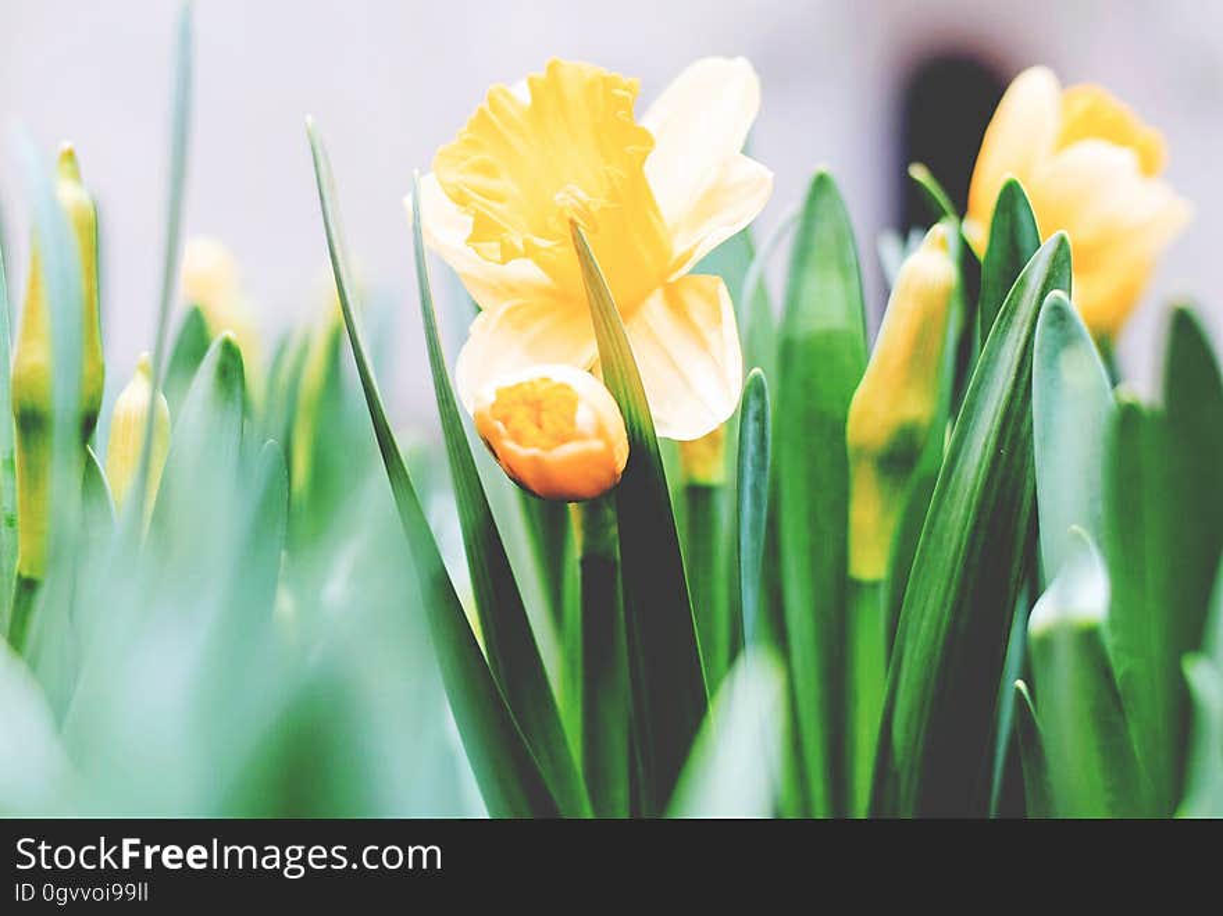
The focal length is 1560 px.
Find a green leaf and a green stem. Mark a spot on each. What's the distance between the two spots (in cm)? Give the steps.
Green leaf: at (434, 581), depth ≈ 30.0 cm
Green stem: at (603, 662), depth ≈ 31.7 cm
Difference in the image plane ≈ 3.7 cm
Depth difference = 31.7 - 30.0 = 1.7 cm
Distance = √(difference in the image plane² + depth difference²) = √(3.7² + 1.7²) = 4.1 cm
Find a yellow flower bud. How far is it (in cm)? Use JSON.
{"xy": [42, 374], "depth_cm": 32.2}
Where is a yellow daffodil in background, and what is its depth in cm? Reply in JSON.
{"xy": [621, 220], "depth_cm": 31.3}
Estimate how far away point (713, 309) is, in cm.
32.0
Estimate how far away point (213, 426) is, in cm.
31.6
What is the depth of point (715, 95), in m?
0.341
